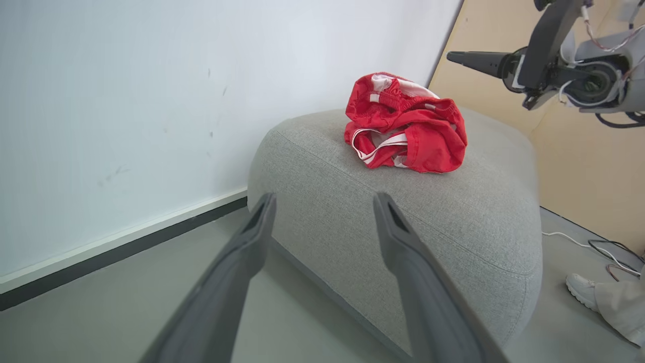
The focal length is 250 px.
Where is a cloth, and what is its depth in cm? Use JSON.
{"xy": [404, 130], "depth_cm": 40.9}
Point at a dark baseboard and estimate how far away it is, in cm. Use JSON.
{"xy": [66, 275], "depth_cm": 42.4}
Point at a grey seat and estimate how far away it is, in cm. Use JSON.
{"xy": [469, 207], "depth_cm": 36.7}
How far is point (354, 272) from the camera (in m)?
0.414
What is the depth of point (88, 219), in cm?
42.0
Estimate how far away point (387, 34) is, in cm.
82.8
